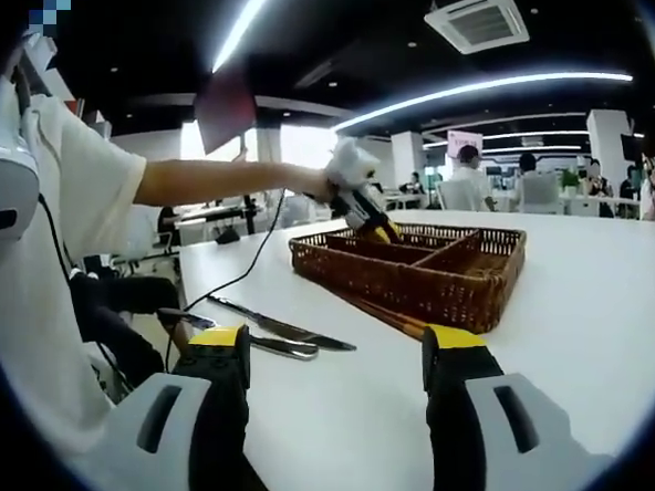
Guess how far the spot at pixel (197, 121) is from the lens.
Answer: About 1059 millimetres
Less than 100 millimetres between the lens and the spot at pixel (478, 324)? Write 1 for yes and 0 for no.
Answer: 0
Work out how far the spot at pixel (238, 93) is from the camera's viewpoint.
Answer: About 746 millimetres
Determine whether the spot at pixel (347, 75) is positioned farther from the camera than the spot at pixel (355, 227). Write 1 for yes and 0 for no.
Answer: 1
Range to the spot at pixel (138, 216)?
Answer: About 2785 millimetres
